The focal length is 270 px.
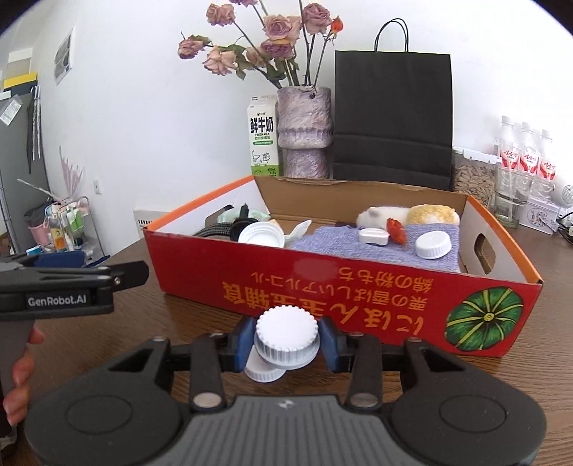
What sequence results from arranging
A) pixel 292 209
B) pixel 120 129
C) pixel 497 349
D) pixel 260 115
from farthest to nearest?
pixel 120 129
pixel 260 115
pixel 292 209
pixel 497 349

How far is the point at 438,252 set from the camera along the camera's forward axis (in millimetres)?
178

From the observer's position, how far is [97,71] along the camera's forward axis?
0.837 metres

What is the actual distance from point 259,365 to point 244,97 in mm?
750

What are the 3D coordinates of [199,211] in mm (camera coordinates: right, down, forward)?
(-100, -54, 289)

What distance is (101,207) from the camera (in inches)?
50.63

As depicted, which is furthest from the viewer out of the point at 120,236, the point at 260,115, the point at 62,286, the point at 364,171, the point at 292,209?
the point at 120,236

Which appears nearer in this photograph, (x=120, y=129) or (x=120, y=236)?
(x=120, y=129)

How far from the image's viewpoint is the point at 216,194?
12.60 inches

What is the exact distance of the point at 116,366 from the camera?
0.214 feet

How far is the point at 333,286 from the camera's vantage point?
0.561ft

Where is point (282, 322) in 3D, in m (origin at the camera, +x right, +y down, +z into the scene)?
(-0.002, 0.033, 0.137)

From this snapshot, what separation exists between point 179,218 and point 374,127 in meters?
0.432

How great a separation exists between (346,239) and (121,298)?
0.246m

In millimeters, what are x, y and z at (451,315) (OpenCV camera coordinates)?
(108, 38, 149)

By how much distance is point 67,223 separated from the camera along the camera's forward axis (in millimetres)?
1153

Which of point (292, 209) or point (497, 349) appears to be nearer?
point (497, 349)

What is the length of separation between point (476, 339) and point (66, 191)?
91.11 inches

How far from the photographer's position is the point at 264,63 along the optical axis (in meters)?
0.496

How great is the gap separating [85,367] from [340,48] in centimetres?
75.2

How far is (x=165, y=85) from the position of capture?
746mm

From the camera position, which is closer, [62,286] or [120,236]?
[62,286]

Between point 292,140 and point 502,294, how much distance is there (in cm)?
53.3
